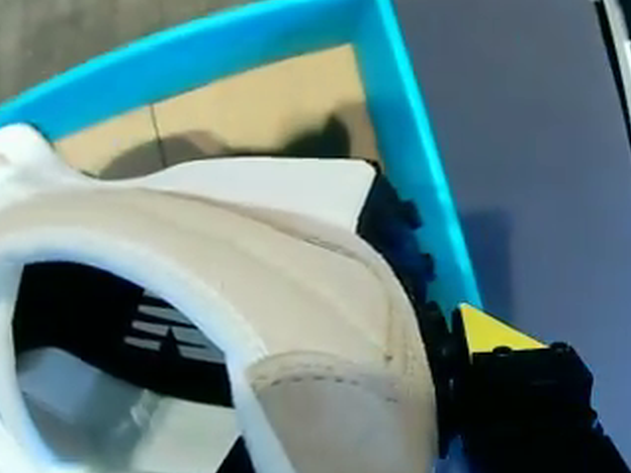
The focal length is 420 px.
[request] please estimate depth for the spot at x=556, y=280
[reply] Close to 0.431 metres.
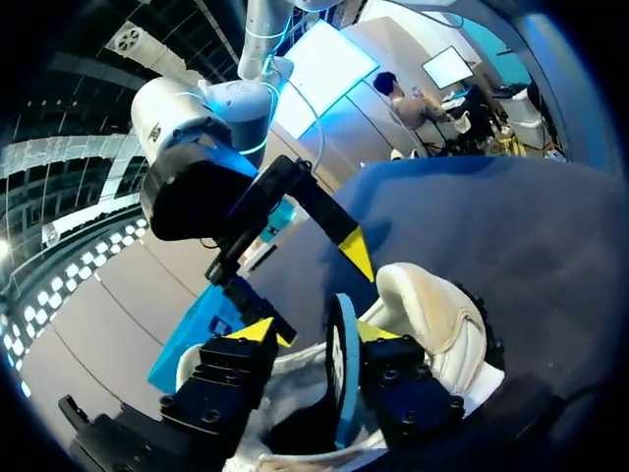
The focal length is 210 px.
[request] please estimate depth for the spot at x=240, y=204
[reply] Close to 0.151 metres.
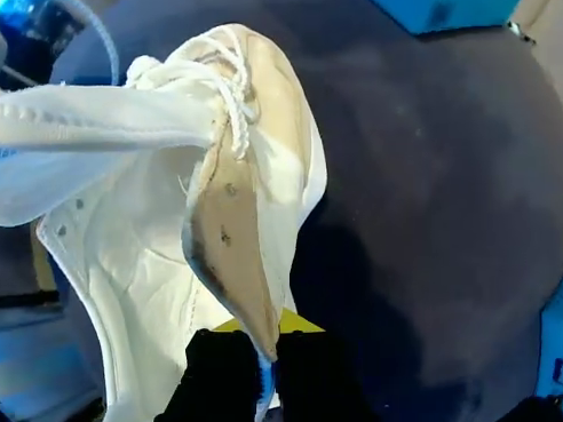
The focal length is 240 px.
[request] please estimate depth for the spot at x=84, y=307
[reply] Close to 0.237 metres.
